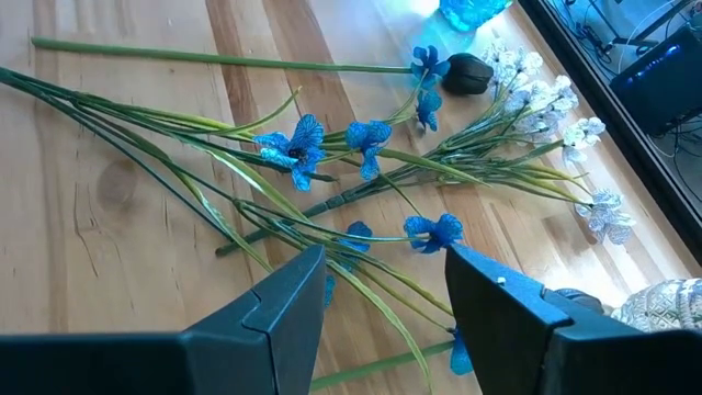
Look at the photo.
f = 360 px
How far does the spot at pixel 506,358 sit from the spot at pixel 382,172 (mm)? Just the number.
188
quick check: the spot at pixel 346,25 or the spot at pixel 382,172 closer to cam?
spot at pixel 382,172
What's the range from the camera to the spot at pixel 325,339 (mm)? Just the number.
186
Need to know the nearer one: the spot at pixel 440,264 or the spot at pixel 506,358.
spot at pixel 506,358
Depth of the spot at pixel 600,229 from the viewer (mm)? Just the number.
291
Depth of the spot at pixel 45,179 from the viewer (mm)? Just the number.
171
